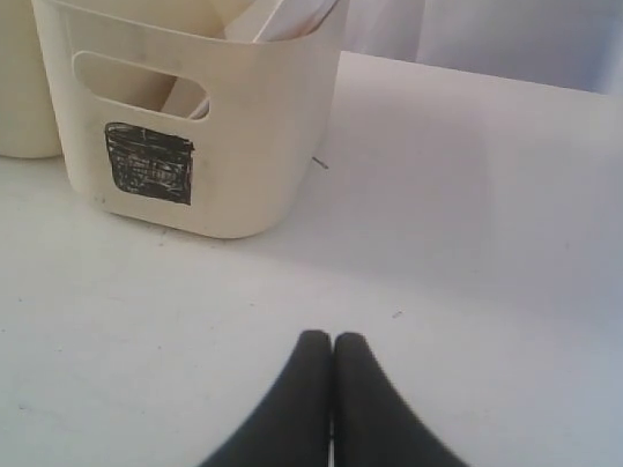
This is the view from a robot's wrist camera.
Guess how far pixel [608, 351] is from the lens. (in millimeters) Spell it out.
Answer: Three hundred thirty-four millimetres.
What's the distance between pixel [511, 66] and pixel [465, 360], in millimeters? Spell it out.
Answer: Five hundred eight millimetres.
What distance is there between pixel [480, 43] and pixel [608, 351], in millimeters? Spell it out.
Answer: Four hundred seventy-eight millimetres.
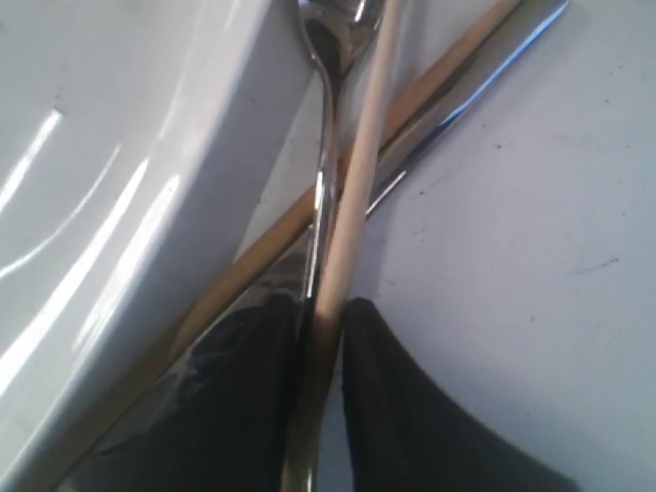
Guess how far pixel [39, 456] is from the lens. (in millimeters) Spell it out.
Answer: One hundred thirteen millimetres.
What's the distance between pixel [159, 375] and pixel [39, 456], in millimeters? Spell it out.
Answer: Thirty-one millimetres.
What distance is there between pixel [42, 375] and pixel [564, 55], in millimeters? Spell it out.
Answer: One hundred seventy millimetres.
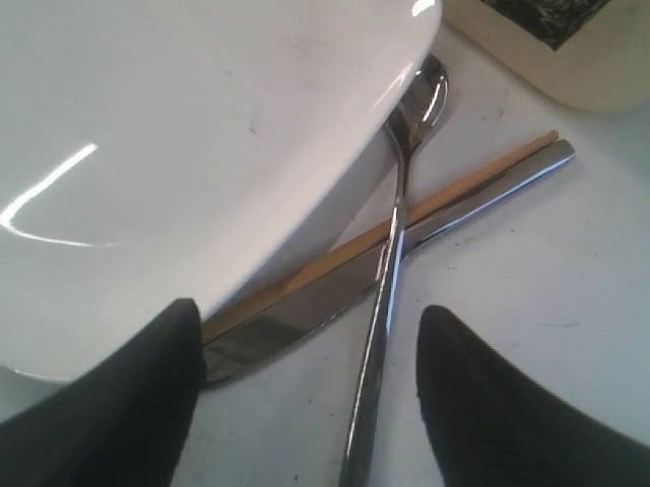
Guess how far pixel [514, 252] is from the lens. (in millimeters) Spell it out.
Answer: Two hundred fourteen millimetres.
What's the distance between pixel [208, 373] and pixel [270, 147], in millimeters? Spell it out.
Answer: Ninety-three millimetres.
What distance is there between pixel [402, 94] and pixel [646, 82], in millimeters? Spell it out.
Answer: One hundred six millimetres.
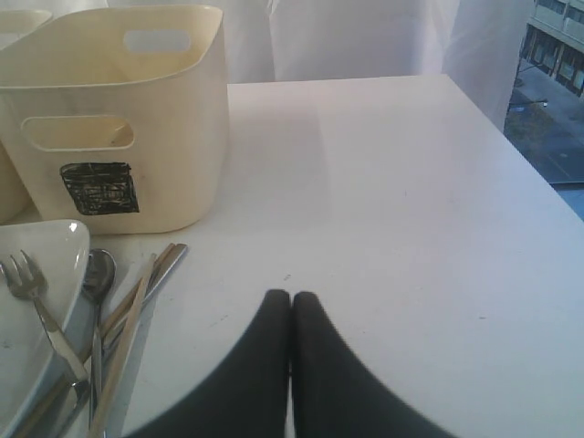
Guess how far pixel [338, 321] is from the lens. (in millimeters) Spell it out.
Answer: Three hundred five millimetres.
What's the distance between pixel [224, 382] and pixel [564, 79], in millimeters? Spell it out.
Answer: Two thousand six hundred seventy-six millimetres.
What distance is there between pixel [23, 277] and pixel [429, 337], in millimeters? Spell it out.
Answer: Two hundred ninety-five millimetres.
